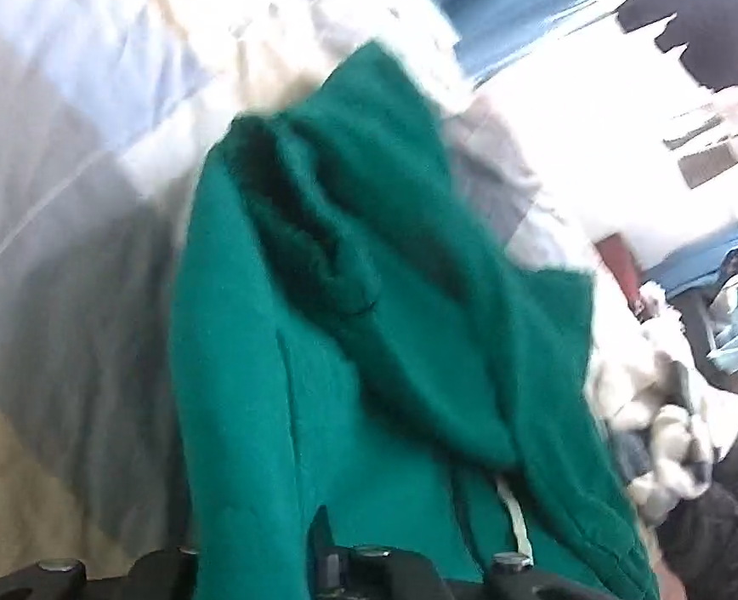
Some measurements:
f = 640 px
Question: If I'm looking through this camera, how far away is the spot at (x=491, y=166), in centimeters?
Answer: 87.1 cm

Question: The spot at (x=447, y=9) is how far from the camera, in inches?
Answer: 81.3 in

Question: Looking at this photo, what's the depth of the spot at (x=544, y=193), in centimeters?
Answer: 100.5 cm

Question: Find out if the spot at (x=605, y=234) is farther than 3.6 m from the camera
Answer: No

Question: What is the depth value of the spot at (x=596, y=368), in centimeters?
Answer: 84.9 cm

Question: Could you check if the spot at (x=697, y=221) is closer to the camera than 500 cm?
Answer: Yes

